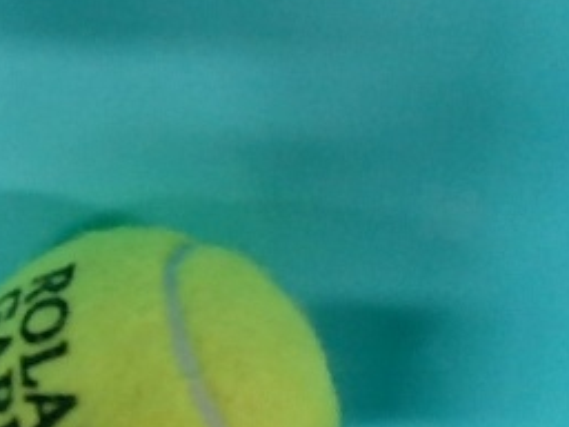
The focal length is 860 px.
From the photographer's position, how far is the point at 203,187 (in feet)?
0.551

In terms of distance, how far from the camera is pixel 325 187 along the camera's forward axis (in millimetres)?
174

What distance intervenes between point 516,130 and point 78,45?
0.289 ft

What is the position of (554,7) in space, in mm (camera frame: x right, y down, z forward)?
(50, -39, 167)

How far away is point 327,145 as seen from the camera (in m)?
0.170

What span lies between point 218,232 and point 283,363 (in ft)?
0.143

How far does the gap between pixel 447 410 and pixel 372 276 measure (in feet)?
0.144

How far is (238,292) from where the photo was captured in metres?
0.139

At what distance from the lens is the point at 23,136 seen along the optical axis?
155 millimetres

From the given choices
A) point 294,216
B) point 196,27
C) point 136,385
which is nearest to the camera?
point 136,385

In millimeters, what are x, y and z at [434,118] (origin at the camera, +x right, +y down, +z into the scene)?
(29, -19, 172)

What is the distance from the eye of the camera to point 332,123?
0.550 feet

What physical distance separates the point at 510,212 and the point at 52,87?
98 millimetres

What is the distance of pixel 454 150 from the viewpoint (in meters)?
0.176

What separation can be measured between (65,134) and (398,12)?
6.6 centimetres

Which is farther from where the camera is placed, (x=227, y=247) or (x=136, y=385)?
(x=227, y=247)

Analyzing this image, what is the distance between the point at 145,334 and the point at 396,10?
0.077 meters

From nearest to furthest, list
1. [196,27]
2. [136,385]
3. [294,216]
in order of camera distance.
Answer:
[136,385]
[196,27]
[294,216]

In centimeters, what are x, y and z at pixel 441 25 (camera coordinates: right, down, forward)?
(2.9, -3.5, 16.3)

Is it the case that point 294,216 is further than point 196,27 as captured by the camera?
Yes

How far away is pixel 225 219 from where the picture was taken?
17.2cm

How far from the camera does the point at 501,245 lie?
7.45 inches
